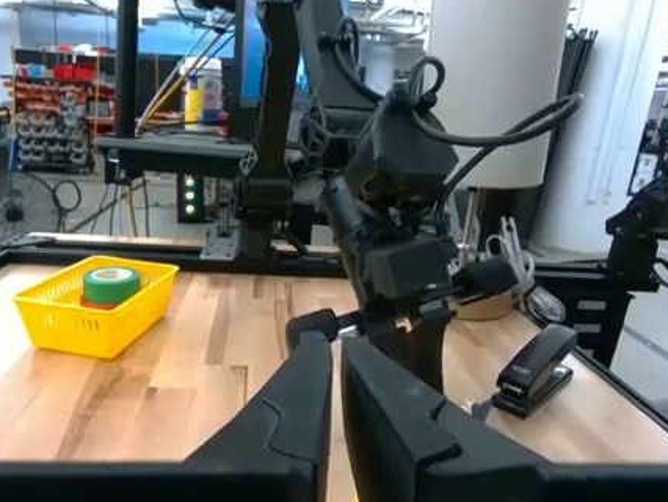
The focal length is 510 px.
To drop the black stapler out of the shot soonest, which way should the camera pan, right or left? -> Left
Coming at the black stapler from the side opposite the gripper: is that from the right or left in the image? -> Right
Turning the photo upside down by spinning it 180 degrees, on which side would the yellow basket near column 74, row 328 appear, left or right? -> Right
